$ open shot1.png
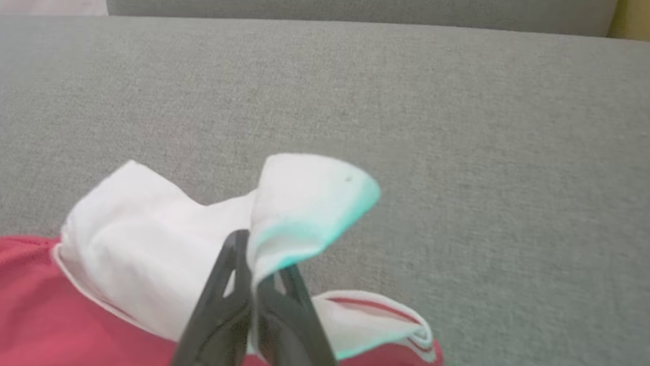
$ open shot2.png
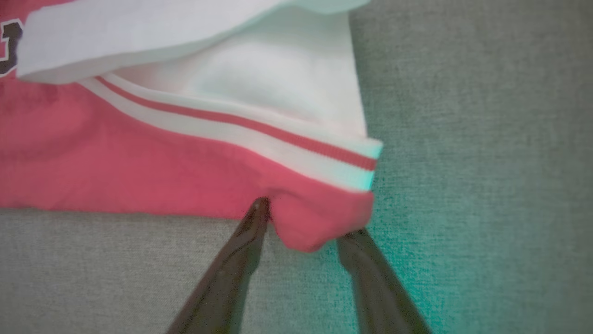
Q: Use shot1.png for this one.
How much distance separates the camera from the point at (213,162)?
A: About 22.3 centimetres
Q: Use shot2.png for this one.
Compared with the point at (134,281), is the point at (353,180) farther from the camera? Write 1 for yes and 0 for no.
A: 0
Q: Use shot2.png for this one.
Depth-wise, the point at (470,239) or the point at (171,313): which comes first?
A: The point at (470,239)
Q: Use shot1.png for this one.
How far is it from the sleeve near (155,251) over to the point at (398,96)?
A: About 17.4 centimetres
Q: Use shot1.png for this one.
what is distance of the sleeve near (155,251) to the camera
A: About 13.1 centimetres
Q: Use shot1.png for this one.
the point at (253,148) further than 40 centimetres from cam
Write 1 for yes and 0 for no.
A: 0
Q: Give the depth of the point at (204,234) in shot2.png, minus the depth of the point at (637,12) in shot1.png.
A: -33.9 centimetres
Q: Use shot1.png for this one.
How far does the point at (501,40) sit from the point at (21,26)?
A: About 36.7 centimetres
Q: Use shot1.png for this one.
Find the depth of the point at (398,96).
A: About 25.7 centimetres
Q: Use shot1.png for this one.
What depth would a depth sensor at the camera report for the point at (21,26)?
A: About 31.7 centimetres
